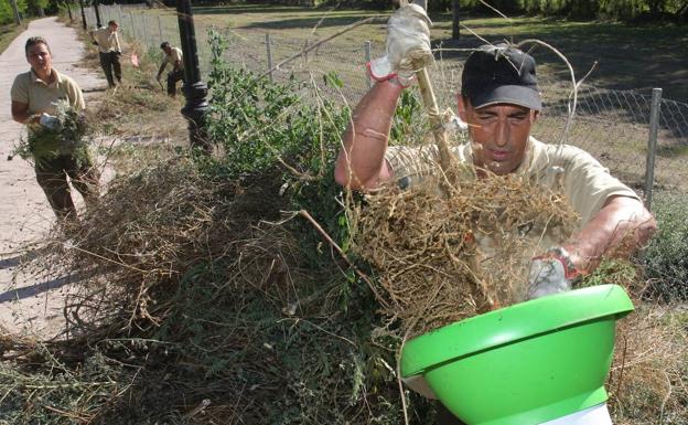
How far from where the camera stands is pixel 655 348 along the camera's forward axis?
2691 mm

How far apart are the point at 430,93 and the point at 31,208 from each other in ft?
20.2

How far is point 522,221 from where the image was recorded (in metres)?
1.67

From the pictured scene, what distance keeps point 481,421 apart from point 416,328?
29 cm

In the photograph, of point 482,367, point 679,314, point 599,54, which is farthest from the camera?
point 599,54

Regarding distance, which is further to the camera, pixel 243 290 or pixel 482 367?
pixel 243 290

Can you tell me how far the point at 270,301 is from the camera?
2420 millimetres

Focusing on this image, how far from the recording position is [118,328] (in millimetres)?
2725

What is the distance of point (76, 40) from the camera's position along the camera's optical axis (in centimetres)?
3134

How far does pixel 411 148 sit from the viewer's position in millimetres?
2008

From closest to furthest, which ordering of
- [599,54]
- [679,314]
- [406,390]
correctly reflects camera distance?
[406,390], [679,314], [599,54]

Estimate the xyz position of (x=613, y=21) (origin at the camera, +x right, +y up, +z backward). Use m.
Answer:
(11.96, 8.46, -28.14)

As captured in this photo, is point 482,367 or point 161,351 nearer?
point 482,367

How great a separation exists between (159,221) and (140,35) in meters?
22.5

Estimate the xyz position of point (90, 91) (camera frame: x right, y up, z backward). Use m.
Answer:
(-6.17, 2.96, -15.47)

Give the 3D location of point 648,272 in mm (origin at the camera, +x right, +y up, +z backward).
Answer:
(2119, -414, -4410)

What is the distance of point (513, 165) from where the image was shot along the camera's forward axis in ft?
7.07

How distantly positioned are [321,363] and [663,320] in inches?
82.2

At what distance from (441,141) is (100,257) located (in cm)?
174

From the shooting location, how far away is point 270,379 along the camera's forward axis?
233 centimetres

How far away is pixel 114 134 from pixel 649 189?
3.94 metres

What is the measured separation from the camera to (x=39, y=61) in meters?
5.54

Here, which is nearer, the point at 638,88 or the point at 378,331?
the point at 378,331
